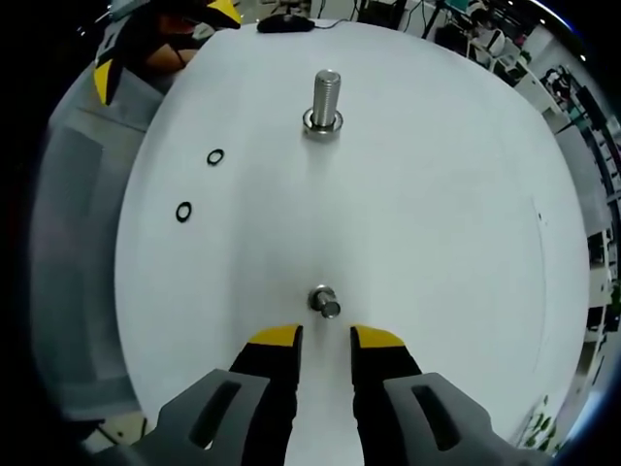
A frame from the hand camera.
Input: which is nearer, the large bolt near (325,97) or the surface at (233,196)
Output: large bolt near (325,97)
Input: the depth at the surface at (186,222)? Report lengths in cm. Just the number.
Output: 15.2
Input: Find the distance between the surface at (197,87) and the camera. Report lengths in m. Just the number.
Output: 0.191
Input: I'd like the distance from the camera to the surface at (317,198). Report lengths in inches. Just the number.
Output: 6.4
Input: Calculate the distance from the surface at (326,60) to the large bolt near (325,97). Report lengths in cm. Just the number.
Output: 16.6
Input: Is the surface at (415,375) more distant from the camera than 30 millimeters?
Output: Yes
